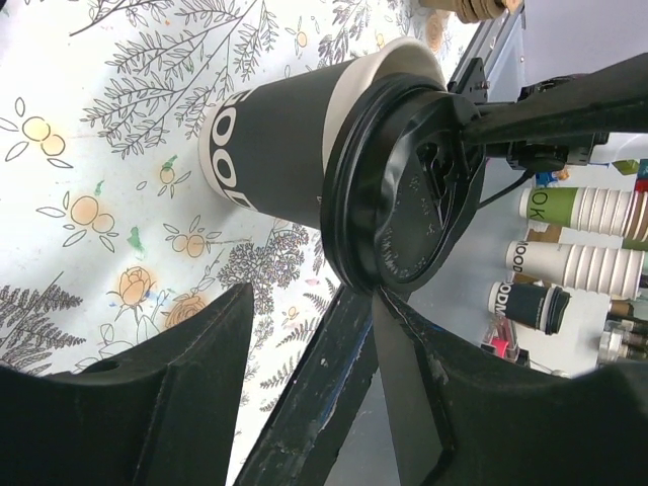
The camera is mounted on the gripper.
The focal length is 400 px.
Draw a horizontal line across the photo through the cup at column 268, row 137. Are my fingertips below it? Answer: yes
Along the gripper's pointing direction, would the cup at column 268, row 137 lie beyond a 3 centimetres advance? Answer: yes
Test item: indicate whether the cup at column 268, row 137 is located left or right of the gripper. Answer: left
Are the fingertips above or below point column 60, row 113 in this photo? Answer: below
